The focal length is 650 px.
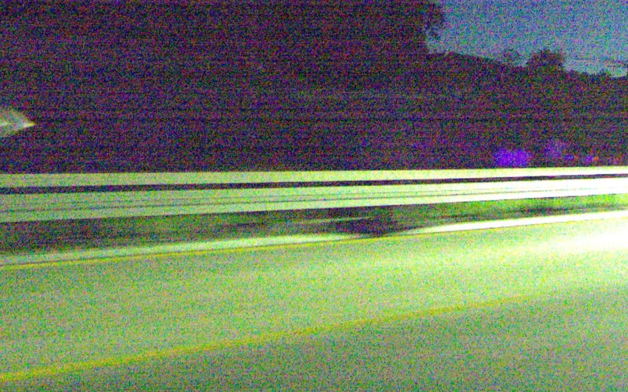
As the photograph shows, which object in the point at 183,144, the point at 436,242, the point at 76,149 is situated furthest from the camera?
the point at 183,144

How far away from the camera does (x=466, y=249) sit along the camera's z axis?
8.95m

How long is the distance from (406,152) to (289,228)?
70158mm

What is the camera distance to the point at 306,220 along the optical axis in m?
10.6

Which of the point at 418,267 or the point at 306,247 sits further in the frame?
the point at 306,247

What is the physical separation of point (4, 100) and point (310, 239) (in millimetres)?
55714

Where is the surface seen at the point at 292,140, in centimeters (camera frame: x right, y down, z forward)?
(-242, -587, 7066)

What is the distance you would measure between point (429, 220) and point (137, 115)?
5535 centimetres

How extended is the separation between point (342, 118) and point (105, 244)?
71.3m

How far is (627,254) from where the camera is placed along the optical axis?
345 inches

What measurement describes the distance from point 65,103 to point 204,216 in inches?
2187

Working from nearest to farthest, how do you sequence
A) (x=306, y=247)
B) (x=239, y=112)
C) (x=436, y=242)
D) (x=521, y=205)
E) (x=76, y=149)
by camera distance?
(x=306, y=247) → (x=436, y=242) → (x=521, y=205) → (x=76, y=149) → (x=239, y=112)

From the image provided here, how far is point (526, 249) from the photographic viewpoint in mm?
8880

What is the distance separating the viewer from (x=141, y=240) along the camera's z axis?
27.6 feet

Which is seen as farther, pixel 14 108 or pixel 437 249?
pixel 14 108

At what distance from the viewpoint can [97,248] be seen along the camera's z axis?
7.82 metres

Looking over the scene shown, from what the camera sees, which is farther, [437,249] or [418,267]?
[437,249]

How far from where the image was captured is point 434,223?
11.1 meters

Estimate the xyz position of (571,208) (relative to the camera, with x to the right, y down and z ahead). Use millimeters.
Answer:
(5120, 232, 13140)

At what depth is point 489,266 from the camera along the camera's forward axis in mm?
7752

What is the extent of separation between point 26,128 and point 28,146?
211 inches

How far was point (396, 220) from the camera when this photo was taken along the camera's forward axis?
36.0ft

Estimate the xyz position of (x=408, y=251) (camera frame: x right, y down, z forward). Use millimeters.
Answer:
(1225, 692, 8652)
